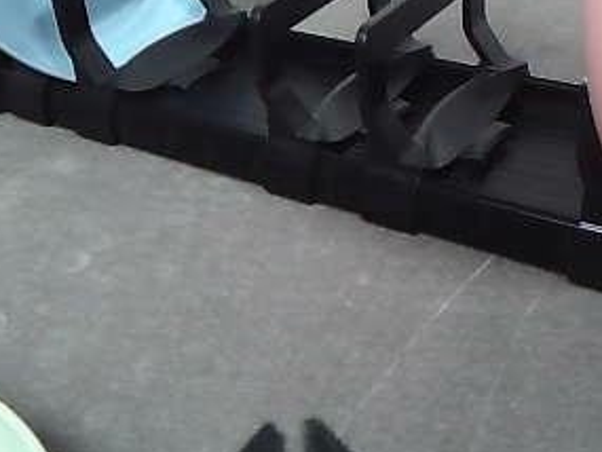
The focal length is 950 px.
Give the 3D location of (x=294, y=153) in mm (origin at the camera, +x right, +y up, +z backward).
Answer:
(-3, 30, -386)

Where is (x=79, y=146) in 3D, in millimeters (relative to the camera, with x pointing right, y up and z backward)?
(-104, 37, -447)

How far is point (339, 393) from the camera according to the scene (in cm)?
30.1

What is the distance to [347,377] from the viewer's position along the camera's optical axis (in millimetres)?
308

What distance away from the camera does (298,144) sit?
385mm

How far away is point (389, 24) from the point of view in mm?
360

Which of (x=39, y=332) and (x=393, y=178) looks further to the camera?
(x=393, y=178)

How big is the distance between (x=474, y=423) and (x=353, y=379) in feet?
0.135

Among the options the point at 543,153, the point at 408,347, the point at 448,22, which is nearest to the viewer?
the point at 408,347

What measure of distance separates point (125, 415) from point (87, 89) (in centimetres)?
19.4

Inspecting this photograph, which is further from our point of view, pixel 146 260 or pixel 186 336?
pixel 146 260

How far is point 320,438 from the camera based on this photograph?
0.392 feet

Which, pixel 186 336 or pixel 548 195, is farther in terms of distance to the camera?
pixel 548 195

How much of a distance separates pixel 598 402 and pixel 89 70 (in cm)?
27.1

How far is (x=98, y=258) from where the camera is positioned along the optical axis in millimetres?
370

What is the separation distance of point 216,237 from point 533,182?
5.16 inches

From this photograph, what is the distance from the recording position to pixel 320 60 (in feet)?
1.605

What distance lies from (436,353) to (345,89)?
0.146m

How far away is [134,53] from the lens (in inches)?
19.05

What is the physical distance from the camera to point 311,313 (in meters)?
0.336

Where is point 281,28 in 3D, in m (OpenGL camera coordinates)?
(-0.008, 0.080, -0.386)

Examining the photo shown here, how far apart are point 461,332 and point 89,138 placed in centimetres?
21.7

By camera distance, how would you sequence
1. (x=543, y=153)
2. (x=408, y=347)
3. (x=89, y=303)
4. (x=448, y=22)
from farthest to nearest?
(x=448, y=22) > (x=543, y=153) > (x=89, y=303) > (x=408, y=347)
